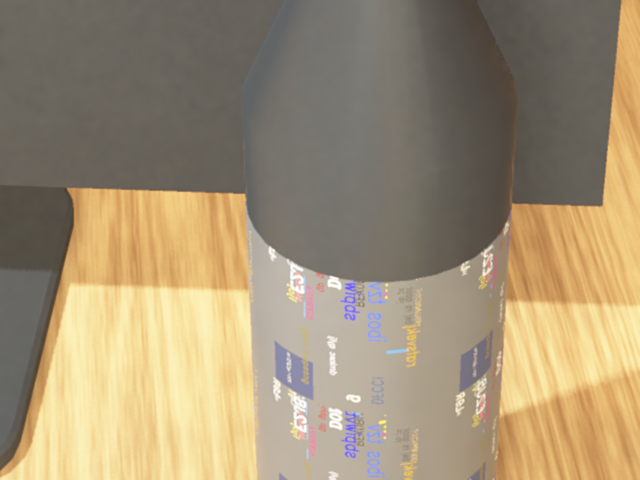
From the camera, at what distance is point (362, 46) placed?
0.57 meters

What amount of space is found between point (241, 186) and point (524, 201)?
9.7 centimetres

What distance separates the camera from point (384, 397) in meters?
0.63

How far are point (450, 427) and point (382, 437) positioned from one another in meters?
0.02

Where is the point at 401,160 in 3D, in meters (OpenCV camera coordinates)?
(0.021, -0.021, 0.574)

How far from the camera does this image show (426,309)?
1.992ft

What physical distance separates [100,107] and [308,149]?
0.17 meters

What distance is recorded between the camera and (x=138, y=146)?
0.74 m

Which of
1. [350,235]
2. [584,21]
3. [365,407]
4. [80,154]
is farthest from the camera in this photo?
[80,154]

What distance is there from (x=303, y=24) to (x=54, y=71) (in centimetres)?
17.5

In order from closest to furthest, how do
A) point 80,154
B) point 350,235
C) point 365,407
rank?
point 350,235, point 365,407, point 80,154

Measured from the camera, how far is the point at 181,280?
2.720 feet

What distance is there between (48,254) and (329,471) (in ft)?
0.70

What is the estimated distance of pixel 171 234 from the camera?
850 millimetres

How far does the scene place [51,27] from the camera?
0.72 m

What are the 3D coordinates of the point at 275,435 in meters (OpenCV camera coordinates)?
(-0.013, 0.059, 0.658)

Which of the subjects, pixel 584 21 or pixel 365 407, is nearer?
pixel 365 407

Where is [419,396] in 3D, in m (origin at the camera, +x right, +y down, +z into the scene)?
(0.028, 0.045, 0.628)

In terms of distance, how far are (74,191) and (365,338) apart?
286 millimetres

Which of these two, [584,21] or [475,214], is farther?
[584,21]

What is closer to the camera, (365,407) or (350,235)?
(350,235)

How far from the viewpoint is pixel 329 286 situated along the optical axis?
23.72 inches

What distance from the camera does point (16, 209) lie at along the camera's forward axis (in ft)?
2.78
